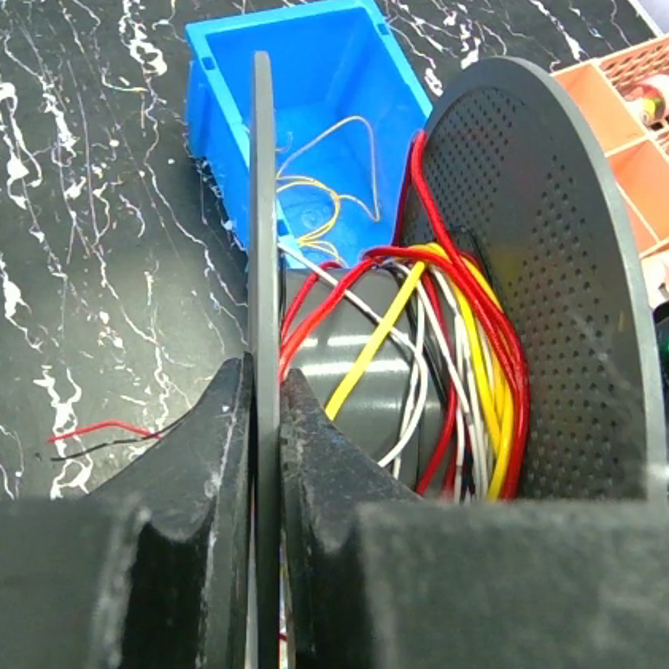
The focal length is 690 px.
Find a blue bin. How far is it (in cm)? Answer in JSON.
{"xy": [345, 80], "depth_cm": 58.1}
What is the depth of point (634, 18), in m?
0.750
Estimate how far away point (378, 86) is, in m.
0.540
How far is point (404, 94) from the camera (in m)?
0.510
